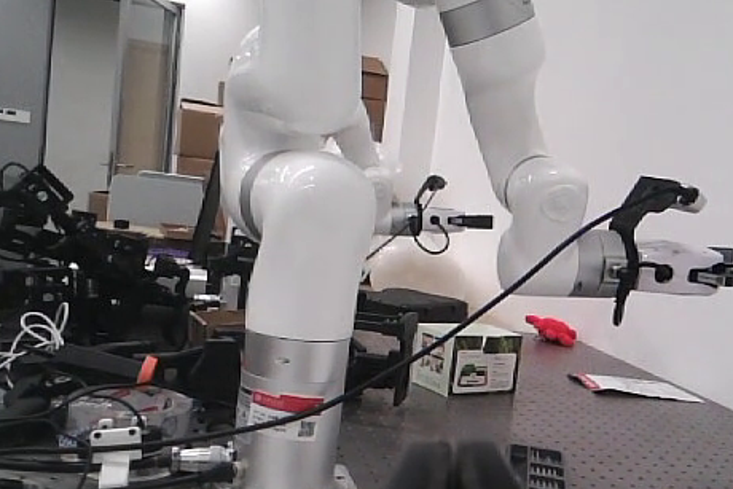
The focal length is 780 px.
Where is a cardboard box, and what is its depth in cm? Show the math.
Pixel: (198, 118)
Opposite edges: (194, 156), (203, 103)
Size in the image = √((203 − 194)² + (156 − 103)²) = 54 px
Physical size ≈ 29.6 cm
Distance from the camera = focal length × physical size / size in the image = 780 × 29.6 / 54 = 427.6 cm
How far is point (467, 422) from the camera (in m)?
1.062
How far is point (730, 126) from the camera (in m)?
1.389
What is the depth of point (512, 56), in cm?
75.8
